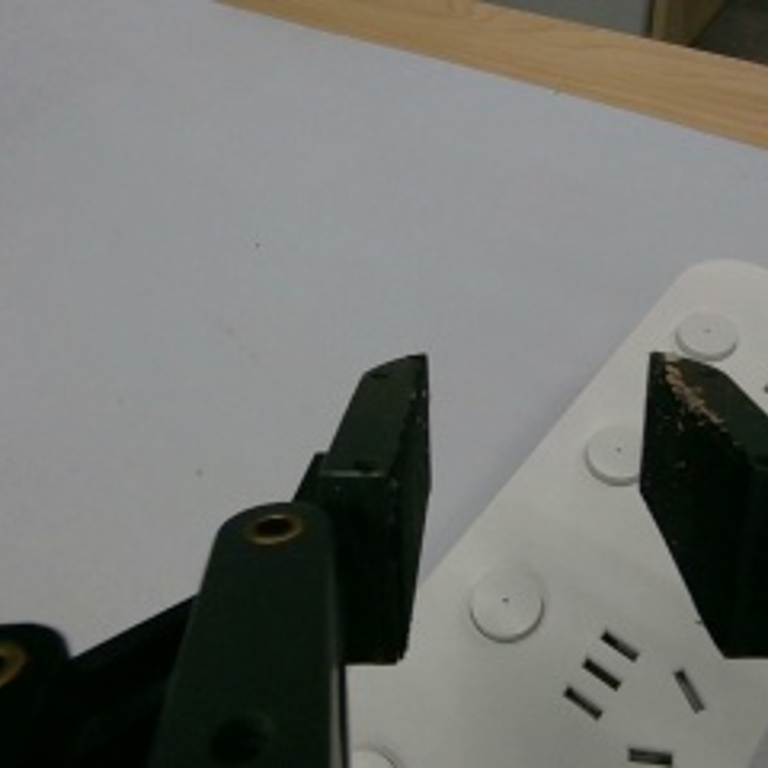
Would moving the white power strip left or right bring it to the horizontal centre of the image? left
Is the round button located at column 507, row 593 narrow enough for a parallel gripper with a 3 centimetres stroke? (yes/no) yes
